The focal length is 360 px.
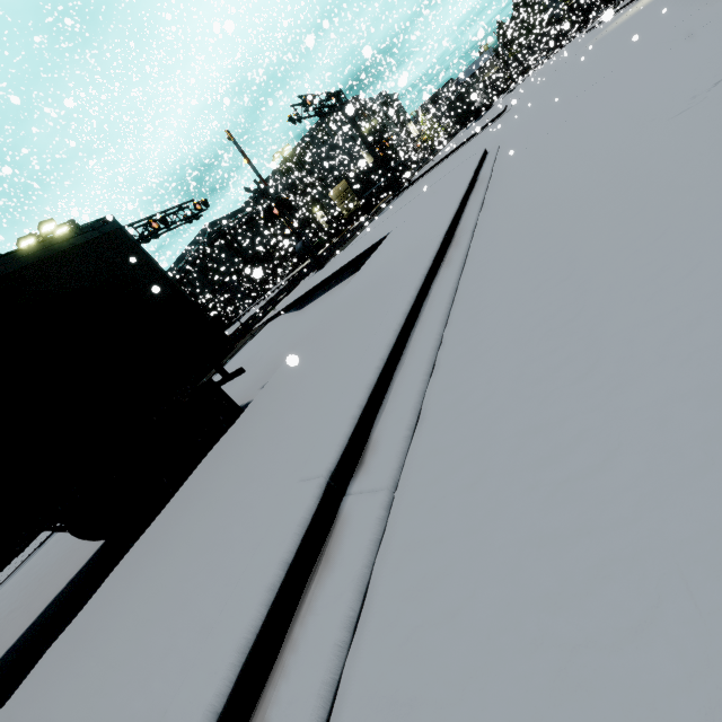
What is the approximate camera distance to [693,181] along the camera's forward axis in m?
2.90

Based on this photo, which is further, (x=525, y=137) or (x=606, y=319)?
(x=525, y=137)

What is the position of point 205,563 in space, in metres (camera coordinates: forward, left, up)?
(2.61, 1.12, -1.46)

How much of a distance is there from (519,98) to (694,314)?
115ft

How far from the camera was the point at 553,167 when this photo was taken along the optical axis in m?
6.03

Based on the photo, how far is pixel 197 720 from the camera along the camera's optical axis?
60.2 inches

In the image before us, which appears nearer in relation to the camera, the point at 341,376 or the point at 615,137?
the point at 341,376

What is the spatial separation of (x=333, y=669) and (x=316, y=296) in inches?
554

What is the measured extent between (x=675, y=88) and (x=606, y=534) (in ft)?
22.6

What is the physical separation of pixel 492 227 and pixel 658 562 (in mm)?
5210

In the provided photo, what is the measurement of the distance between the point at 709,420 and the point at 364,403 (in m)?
2.07

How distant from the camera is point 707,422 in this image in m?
1.46

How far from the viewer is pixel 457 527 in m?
1.83

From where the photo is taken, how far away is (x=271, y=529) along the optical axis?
7.62ft

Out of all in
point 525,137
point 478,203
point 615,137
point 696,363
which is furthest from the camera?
point 525,137

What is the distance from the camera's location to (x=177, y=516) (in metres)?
3.71

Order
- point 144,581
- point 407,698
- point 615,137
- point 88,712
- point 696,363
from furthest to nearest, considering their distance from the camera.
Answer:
point 615,137
point 144,581
point 88,712
point 696,363
point 407,698

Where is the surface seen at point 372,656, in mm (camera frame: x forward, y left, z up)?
(1588, -52, -1298)

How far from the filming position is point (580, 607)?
1.25m

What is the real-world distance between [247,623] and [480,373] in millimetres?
2120

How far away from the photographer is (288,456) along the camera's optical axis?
3.11 meters

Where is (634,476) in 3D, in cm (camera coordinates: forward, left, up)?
(147, -111, -47)

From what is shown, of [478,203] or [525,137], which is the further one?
[525,137]
